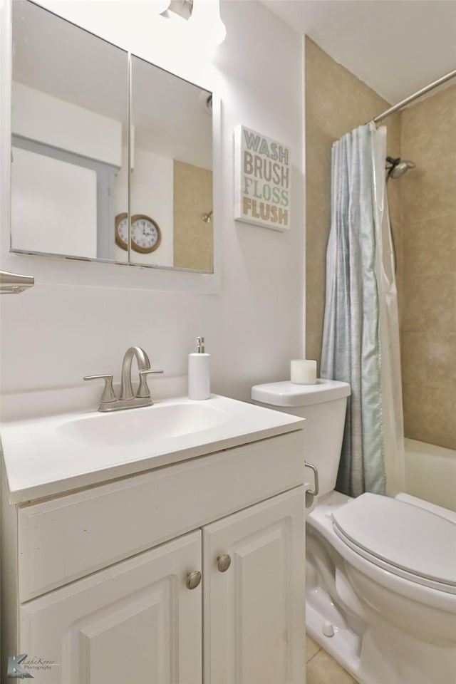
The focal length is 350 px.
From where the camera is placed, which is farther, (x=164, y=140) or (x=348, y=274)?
(x=348, y=274)

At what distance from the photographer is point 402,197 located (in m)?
2.04

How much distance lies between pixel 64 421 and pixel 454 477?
170 centimetres

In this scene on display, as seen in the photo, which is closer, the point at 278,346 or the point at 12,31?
the point at 12,31

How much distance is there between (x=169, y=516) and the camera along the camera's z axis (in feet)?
2.00

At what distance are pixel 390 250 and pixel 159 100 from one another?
3.43 feet

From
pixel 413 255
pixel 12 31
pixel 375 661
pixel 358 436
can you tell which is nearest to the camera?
pixel 12 31

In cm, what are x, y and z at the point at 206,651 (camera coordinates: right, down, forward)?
(-4, 59, 66)

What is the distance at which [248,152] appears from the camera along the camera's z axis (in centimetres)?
128

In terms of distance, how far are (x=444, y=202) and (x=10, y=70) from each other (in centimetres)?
196

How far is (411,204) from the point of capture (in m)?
1.99

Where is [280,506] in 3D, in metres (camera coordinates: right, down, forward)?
(0.12, 0.37, 0.78)

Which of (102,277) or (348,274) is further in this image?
(348,274)

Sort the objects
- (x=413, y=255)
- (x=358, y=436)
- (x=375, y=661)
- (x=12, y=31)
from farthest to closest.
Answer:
1. (x=413, y=255)
2. (x=358, y=436)
3. (x=375, y=661)
4. (x=12, y=31)

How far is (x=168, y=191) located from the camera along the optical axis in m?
1.09

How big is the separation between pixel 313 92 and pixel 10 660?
2.02 meters

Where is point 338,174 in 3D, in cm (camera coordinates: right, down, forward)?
(50, -75, 154)

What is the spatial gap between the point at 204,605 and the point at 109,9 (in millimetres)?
1532

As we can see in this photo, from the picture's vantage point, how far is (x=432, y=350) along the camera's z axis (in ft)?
6.15

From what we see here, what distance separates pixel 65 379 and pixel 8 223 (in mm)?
409

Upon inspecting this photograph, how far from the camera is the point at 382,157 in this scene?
1.46m

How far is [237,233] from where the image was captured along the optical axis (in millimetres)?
1289

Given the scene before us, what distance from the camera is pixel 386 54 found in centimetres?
162
